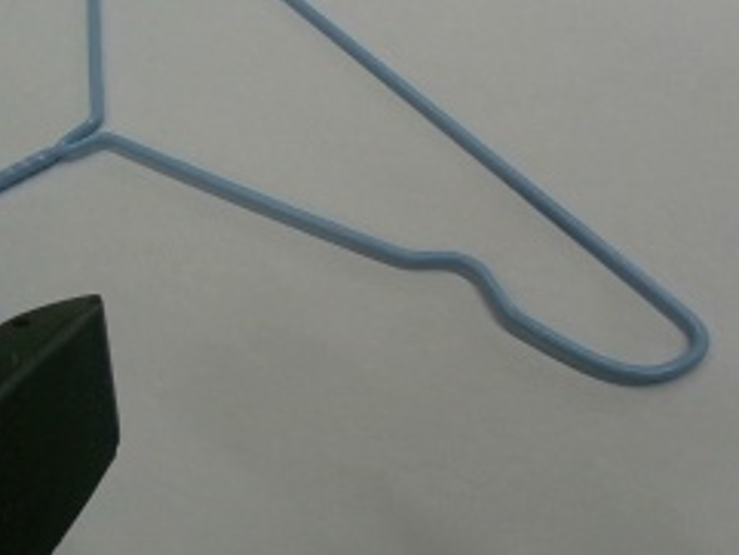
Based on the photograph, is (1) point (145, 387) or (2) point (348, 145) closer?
(1) point (145, 387)

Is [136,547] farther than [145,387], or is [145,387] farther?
[145,387]

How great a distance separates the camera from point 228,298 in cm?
21.0

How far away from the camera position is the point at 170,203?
233mm

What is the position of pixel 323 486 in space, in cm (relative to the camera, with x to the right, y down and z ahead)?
(-1.2, 5.5, 17.6)

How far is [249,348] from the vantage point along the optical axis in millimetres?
200

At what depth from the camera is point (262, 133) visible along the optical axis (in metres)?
0.25

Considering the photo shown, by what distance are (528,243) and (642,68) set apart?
9.6cm

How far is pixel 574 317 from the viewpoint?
0.20 m

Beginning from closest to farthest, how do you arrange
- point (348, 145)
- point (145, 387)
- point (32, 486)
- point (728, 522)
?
point (32, 486), point (728, 522), point (145, 387), point (348, 145)

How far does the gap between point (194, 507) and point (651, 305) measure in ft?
0.47

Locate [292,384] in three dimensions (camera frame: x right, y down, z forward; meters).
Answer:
(-0.022, 0.031, 0.192)

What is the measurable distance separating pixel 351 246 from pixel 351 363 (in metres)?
0.04

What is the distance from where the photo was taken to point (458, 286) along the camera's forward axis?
0.21 metres

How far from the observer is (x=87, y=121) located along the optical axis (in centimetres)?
25.5

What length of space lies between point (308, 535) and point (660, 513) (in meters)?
0.09

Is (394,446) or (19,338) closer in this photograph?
(19,338)

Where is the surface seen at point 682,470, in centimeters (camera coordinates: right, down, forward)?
(8.2, 5.1, 17.2)

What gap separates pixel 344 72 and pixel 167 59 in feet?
0.25

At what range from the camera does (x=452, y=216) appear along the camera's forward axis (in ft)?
0.73

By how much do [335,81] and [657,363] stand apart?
0.16 metres

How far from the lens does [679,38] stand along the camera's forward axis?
0.26 metres

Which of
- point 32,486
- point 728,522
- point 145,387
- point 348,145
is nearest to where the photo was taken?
point 32,486
